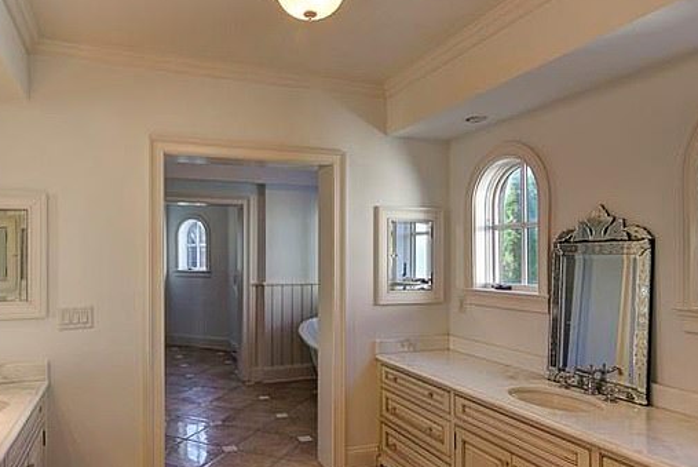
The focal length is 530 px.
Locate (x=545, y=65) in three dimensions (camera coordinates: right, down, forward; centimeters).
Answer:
(82, -71, 243)

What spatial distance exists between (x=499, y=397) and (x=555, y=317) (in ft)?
1.96

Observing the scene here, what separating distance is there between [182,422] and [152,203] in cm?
227

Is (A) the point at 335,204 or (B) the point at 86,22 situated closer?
(B) the point at 86,22

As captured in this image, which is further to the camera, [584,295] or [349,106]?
[349,106]

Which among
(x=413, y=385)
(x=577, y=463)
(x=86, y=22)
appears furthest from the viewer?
(x=413, y=385)

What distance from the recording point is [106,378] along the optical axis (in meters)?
2.78

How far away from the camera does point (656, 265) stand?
253 centimetres

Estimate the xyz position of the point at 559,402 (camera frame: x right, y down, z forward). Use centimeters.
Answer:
(99, 82, 266)

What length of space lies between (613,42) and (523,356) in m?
1.72

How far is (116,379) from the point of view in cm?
280

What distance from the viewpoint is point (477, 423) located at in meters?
2.66

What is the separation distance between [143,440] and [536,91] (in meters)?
2.78

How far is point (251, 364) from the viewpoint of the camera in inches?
227

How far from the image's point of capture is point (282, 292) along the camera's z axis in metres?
5.96

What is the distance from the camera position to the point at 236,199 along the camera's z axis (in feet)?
19.1

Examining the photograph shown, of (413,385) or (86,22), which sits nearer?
(86,22)

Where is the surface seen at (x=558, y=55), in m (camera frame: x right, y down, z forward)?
(0.84, -0.72, 2.35)

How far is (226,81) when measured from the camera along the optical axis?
3.16 meters

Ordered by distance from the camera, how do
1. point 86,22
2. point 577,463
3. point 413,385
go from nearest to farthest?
1. point 577,463
2. point 86,22
3. point 413,385

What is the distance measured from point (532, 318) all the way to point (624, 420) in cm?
90

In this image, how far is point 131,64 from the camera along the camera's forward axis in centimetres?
291

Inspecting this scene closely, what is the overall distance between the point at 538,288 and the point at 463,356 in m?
0.72
